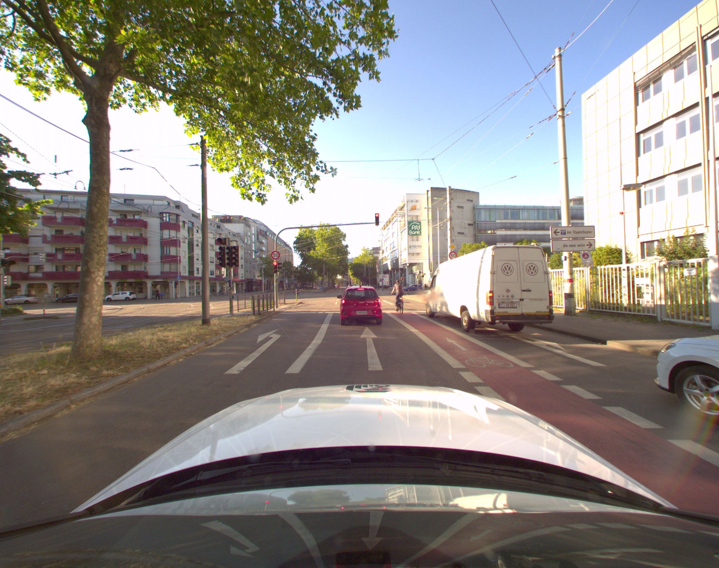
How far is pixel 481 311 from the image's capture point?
7694 millimetres

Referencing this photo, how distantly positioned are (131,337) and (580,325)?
13.4 meters

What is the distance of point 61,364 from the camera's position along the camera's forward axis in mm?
4547

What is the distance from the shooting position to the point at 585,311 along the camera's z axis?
37.6ft

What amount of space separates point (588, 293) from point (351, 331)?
10343 millimetres

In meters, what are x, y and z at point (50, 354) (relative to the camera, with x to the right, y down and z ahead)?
(-6.51, 1.47, 5.57)

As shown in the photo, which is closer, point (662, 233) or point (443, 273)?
point (443, 273)

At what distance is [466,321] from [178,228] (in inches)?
2093

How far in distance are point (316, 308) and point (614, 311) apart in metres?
14.4

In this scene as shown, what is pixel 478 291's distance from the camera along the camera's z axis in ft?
25.9

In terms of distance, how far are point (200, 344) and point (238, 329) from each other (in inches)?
95.6

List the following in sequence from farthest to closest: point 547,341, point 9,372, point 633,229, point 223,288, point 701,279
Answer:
point 223,288 → point 633,229 → point 701,279 → point 547,341 → point 9,372

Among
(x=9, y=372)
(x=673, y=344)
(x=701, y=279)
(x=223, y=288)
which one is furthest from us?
(x=223, y=288)

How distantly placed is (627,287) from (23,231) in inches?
1311

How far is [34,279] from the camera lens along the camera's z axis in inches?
1620

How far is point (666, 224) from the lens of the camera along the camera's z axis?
2253 cm

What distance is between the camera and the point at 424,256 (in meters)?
72.0

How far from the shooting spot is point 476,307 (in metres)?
8.04

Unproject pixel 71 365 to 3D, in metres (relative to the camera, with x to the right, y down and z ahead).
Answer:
(-4.94, 1.38, 4.54)

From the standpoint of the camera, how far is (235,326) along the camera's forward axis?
30.5 feet

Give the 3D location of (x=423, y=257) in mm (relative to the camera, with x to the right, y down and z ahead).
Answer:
(15838, -6501, 71981)

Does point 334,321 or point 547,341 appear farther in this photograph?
point 334,321

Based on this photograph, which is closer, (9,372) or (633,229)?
(9,372)
